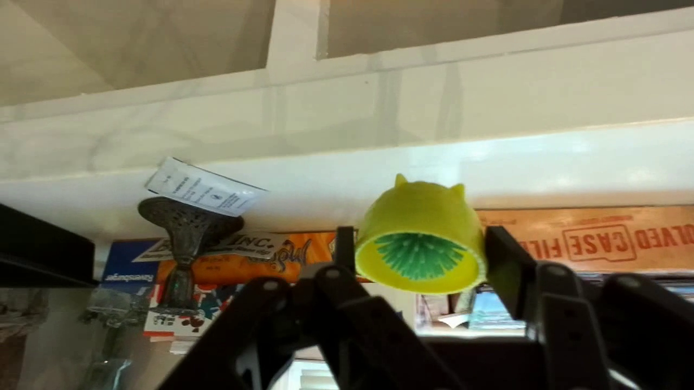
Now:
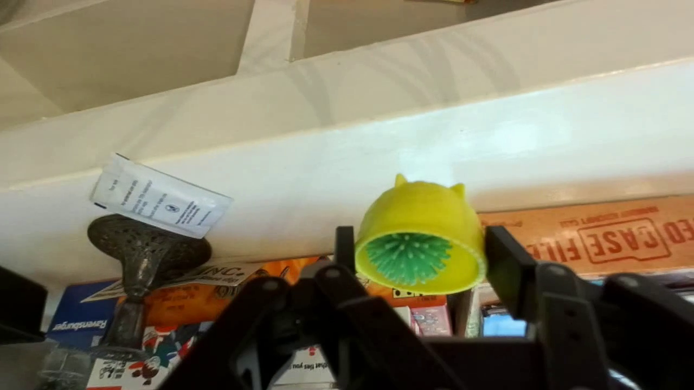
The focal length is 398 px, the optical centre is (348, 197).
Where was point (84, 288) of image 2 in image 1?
[129, 245]
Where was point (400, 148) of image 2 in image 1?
[418, 165]
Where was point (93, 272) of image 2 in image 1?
[137, 232]
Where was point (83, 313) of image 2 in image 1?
[131, 267]
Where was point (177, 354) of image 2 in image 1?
[218, 309]
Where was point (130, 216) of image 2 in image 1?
[179, 200]
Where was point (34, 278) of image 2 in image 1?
[83, 234]
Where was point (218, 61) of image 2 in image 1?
[233, 12]
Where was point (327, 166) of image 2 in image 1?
[354, 173]
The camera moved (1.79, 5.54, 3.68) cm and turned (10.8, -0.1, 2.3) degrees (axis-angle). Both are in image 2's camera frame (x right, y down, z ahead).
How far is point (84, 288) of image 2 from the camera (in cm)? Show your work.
Match in image 1: (129, 245)
Lens distortion: small
Corrected for the turn = (129, 245) rotated by (-10.8, 0.1, -2.3) degrees = (124, 333)
Parallax in y = 333 − 288 = 45 px
Pixels from centre = 333 − 197 = 136 px
Depth = (focal length × move down − pixels from centre × move ahead) ÷ parallax = (398 × 5.54 − 136 × 3.68) ÷ 45 = (2204.92 − 500.48) ÷ 45 = 1704.44 ÷ 45 = 37.9 cm
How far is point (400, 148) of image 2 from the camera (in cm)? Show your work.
Match in image 1: (418, 165)
Lens distortion: small
Corrected for the turn = (418, 165) rotated by (-10.8, 0.1, -2.3) degrees = (419, 237)
Parallax in y = 237 − 148 = 89 px
Pixels from centre = 237 − 197 = 40 px
Depth = (focal length × move down − pixels from centre × move ahead) ÷ parallax = (398 × 5.54 − 40 × 3.68) ÷ 89 = (2204.92 − 147.2) ÷ 89 = 2057.72 ÷ 89 = 23.1 cm
